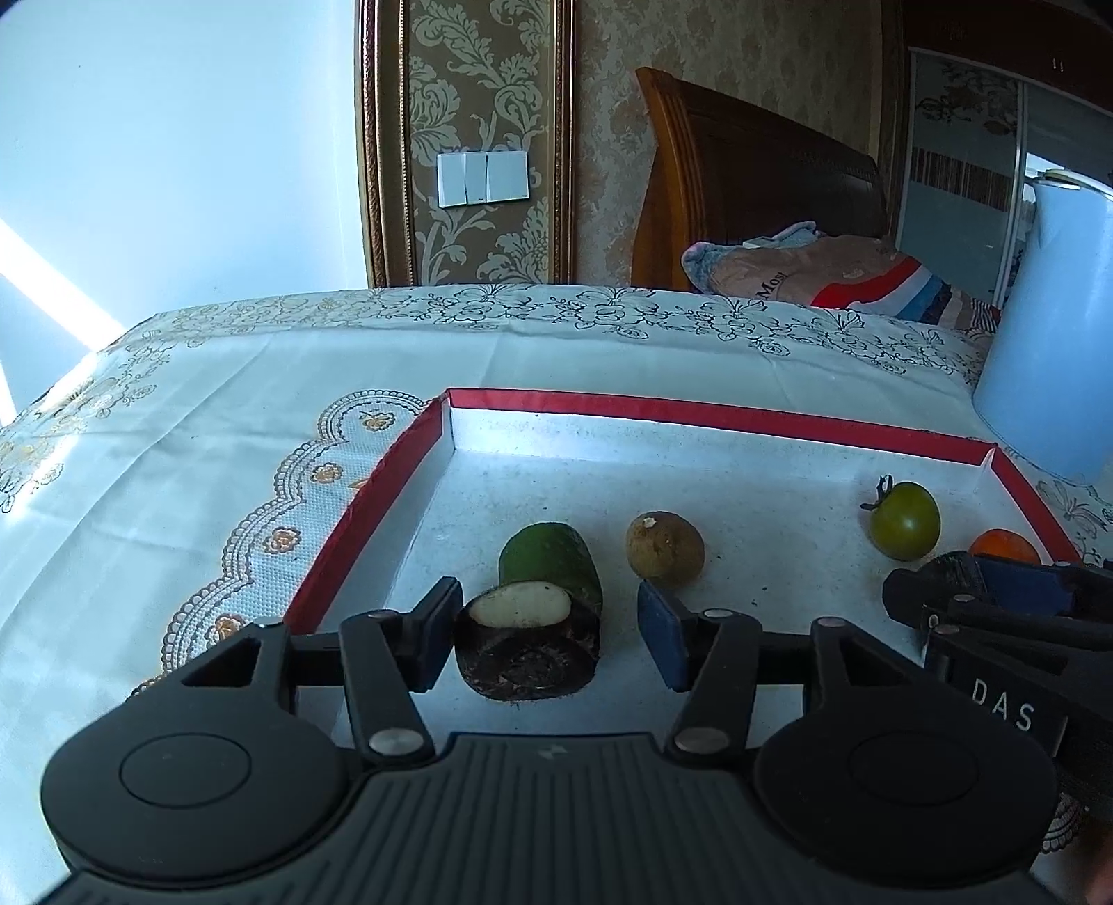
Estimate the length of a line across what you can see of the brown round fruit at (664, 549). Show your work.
Real size: about 3.2 cm
Opposite edges: (627, 529), (702, 570)
Size in the image = sqrt((702 - 627)^2 + (570 - 529)^2) = 85 px
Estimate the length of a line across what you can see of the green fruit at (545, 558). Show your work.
Real size: about 3.3 cm
Opposite edges: (504, 546), (598, 575)
Size in the image = sqrt((598 - 504)^2 + (575 - 546)^2) = 98 px
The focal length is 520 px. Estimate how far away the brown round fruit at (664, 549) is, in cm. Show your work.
Distance = focal length * real size / size in the image = 520 * 3.2 / 85 = 19.6 cm
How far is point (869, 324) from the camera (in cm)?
48.3
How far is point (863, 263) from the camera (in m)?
1.215
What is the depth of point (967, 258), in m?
2.331
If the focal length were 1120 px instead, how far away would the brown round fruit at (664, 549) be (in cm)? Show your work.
Distance = focal length * real size / size in the image = 1120 * 3.2 / 85 = 42.2 cm
